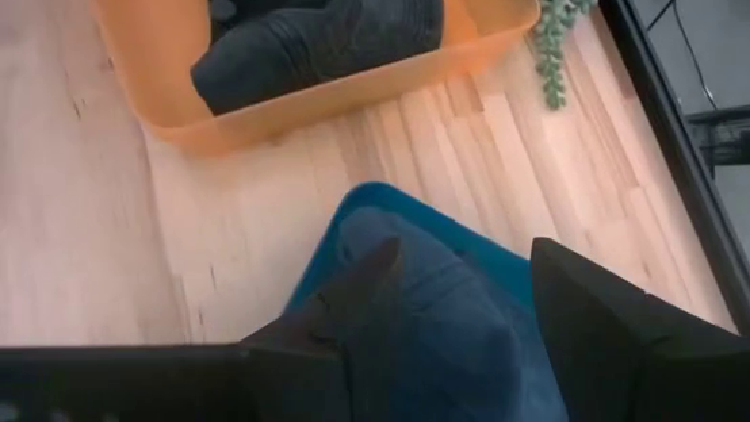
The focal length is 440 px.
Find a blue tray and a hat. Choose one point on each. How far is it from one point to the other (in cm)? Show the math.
Blue tray: at (501, 264), depth ≈ 24.9 cm
Hat: at (326, 0), depth ≈ 25.5 cm
Gap across the image ≈ 18.3 cm
Depth gap = 25.5 - 24.9 = 0.6 cm
Distance = sqrt(gap across the image^2 + depth gap^2) = sqrt(18.3^2 + 0.6^2) = 18.3 cm
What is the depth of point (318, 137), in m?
0.30
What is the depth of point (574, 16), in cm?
35.9
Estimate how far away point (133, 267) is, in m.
0.25
